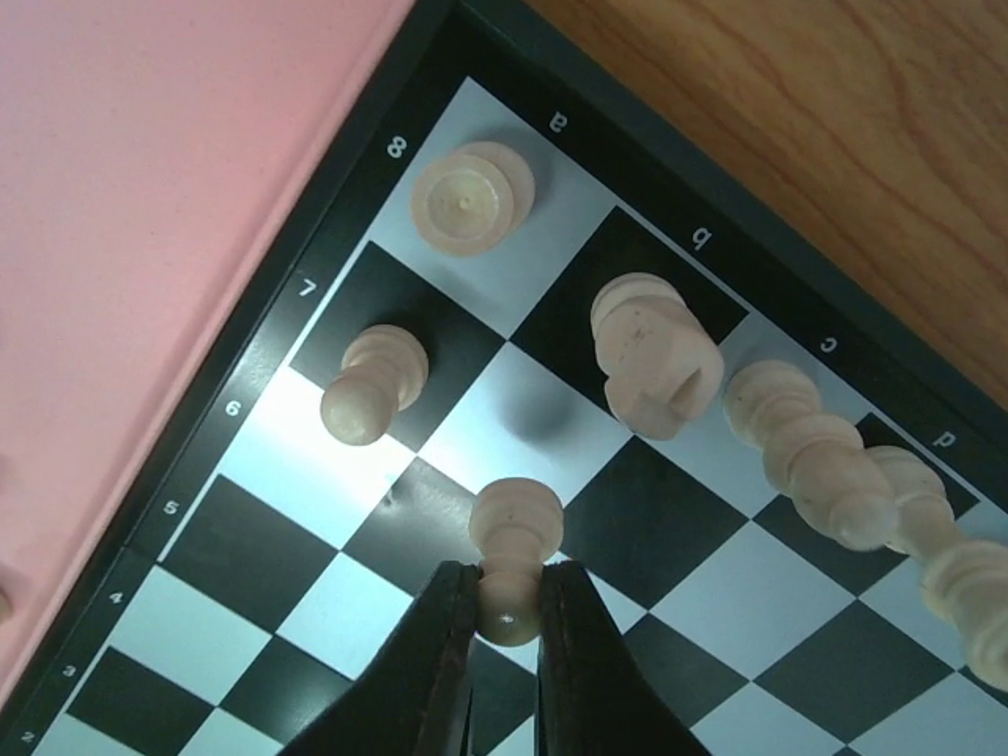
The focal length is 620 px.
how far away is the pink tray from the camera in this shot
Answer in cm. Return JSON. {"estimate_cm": 12.1}
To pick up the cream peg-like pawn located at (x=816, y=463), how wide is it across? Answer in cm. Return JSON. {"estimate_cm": 1.4}
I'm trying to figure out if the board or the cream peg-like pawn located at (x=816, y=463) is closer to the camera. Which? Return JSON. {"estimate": "cream peg-like pawn"}
